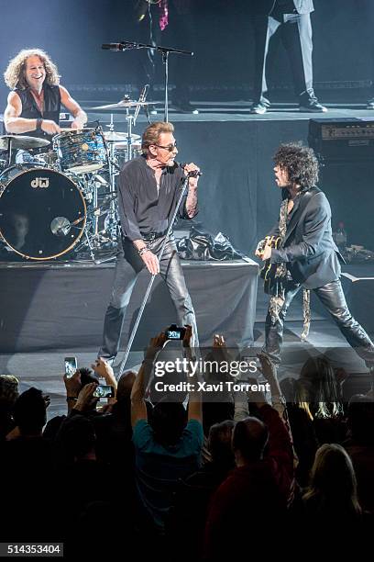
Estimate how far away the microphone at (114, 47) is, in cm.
1684.4
